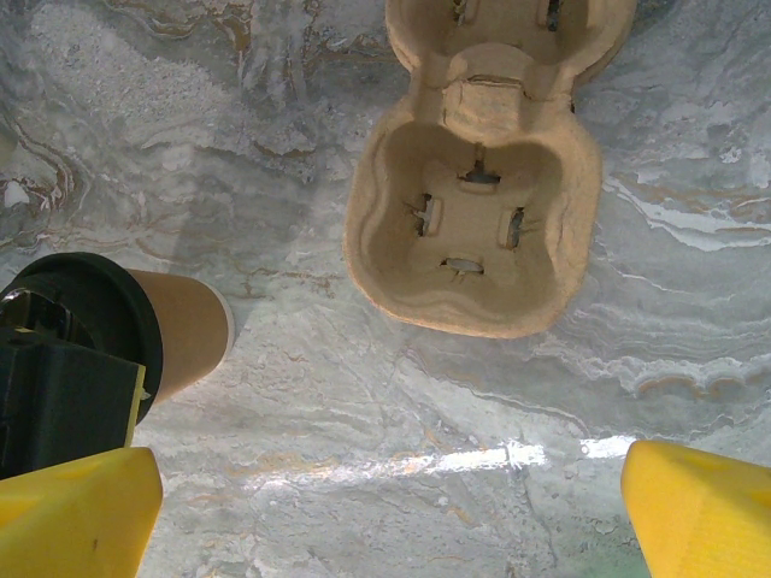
**Need to align with the brown pulp cup carrier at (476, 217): what's my horizontal and vertical correction? I need it in cm.**
Right: 4.5 cm, up: 0.2 cm

**How far ahead along the tool axis is the brown pulp cup carrier from the TCP? I need it in cm.**
16.5 cm

